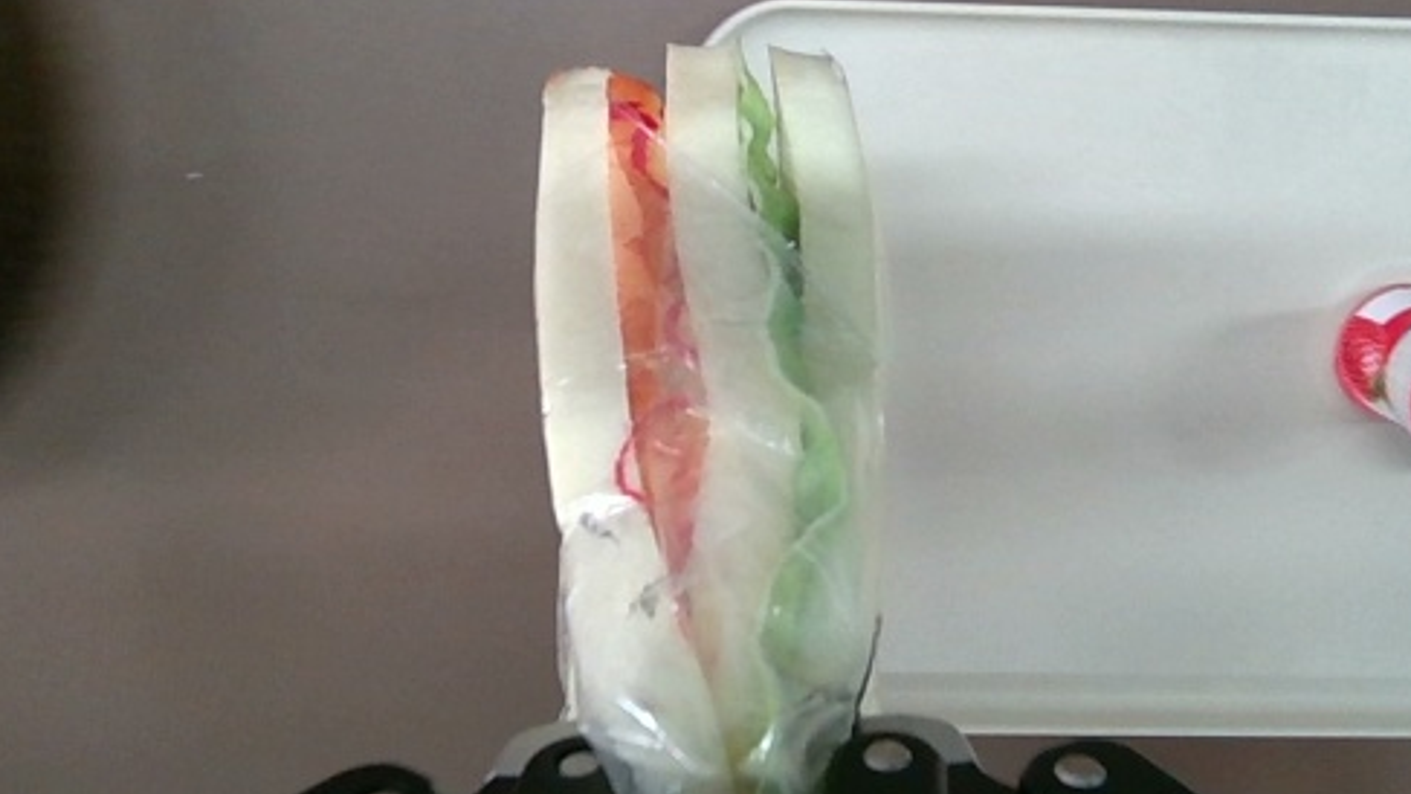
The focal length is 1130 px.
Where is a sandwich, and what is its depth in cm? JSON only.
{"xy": [717, 410], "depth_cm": 14.1}
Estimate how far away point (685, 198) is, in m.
0.163
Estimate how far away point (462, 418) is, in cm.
40.2
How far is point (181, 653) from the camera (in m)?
0.415
